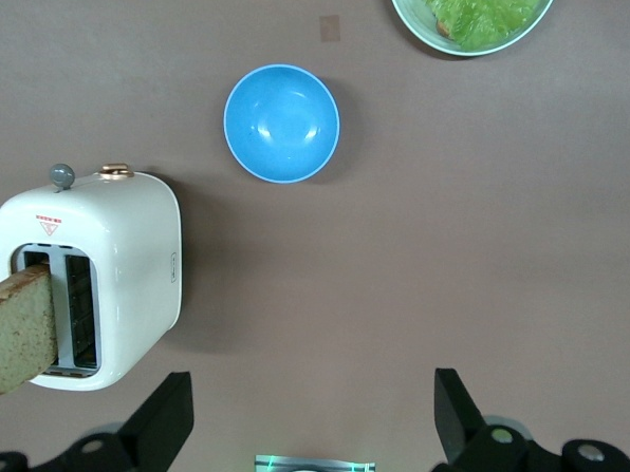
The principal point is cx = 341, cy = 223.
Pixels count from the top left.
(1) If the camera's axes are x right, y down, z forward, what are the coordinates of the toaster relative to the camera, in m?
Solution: (-0.237, 0.005, 0.407)
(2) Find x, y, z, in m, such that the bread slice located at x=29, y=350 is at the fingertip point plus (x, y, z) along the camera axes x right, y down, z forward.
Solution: (-0.303, 0.065, 0.244)
